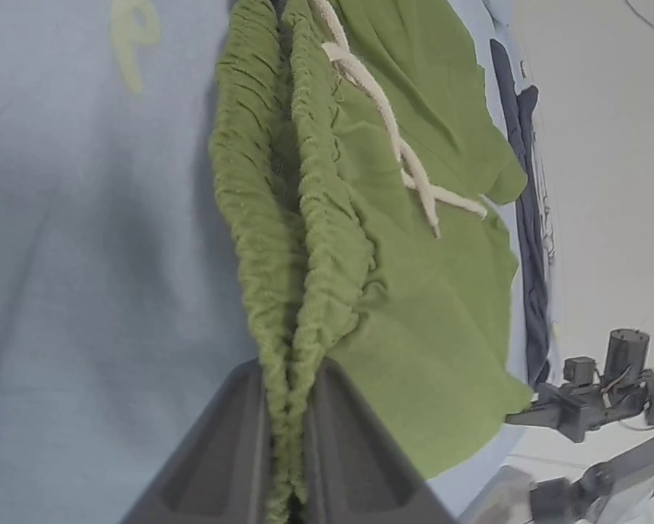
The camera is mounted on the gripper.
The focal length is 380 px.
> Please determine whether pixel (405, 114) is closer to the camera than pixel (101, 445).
Nope.
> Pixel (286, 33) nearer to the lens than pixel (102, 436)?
Nope.
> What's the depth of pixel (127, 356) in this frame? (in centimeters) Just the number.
10.6
